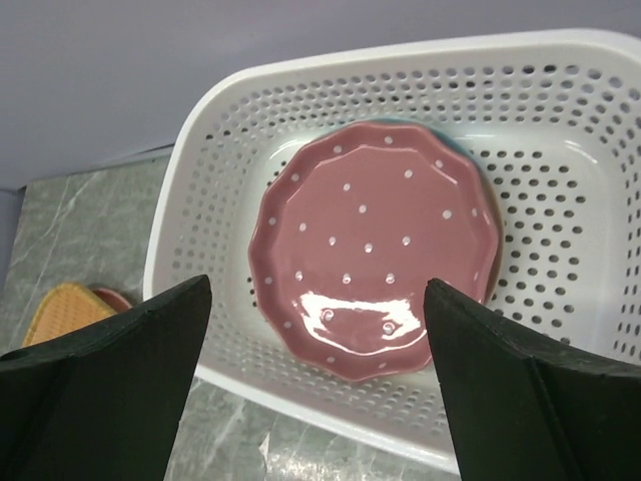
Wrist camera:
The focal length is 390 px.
how far ahead along the gripper direction is the white plastic lattice bin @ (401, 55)
(1) 3.2 inches
(2) 6.9 inches
(3) 1.5 inches
(4) 0.7 inches
Answer: (2) 6.9 inches
How far left or right should I steer the arm to line up with the speckled pink plate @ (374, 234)?
(1) right 1.6 inches
(2) left 1.6 inches
Answer: (1) right 1.6 inches
am I lined up on the white plastic lattice bin to within 0.94 inches
(1) No
(2) Yes
Answer: (1) No
Report the distance the speckled pink plate lies ahead of the fingertips along the gripper's heading.
(1) 8.2 inches
(2) 4.6 inches
(3) 26.4 inches
(4) 14.7 inches
Answer: (2) 4.6 inches
